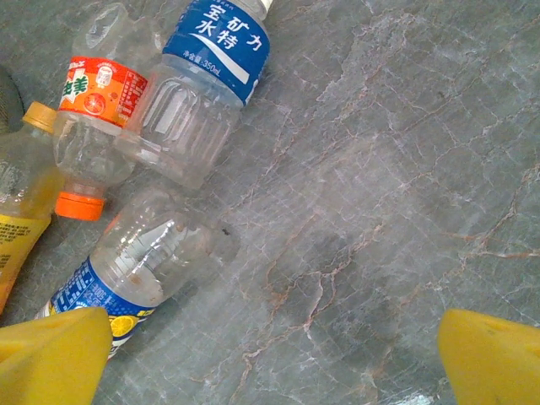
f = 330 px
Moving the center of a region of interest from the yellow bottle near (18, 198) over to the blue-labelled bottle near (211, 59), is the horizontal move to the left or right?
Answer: right
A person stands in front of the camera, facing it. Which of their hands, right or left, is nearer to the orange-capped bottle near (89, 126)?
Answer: right
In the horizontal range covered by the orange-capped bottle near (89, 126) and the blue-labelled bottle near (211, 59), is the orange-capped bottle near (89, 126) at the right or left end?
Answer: left
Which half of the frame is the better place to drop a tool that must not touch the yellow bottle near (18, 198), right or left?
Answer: right
